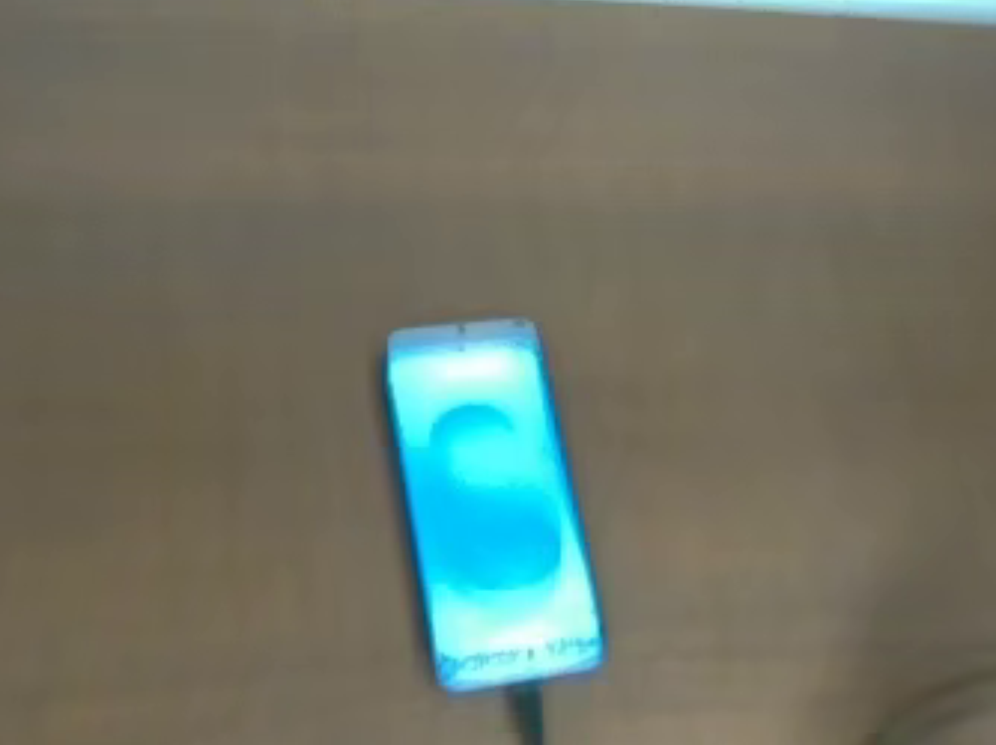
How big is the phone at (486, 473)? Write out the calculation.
Real size ≈ 16.6 cm
Edge pixels: (459, 325), (524, 680)
Size in the image = √((524 - 459)² + (680 - 325)²) = 361 px
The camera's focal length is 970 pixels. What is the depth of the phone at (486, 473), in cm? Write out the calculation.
Depth = focal length · real size / size in the image = 970 · 16.6 / 361 = 44.6 cm
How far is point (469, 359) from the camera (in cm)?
44.6
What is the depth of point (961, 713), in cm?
44.2
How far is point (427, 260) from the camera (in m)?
0.468
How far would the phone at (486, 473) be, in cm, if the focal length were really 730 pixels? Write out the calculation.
Depth = focal length · real size / size in the image = 730 · 16.6 / 361 = 33.6 cm
